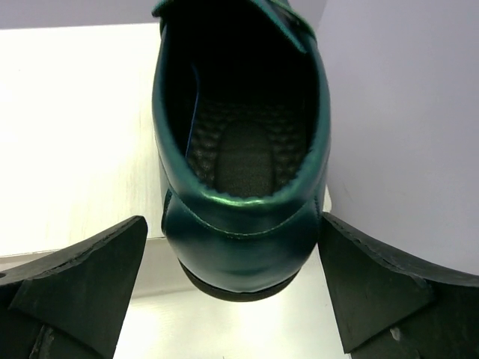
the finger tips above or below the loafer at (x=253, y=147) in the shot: below
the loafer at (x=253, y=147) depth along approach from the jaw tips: 38 mm
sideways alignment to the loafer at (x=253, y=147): 12 mm to the right
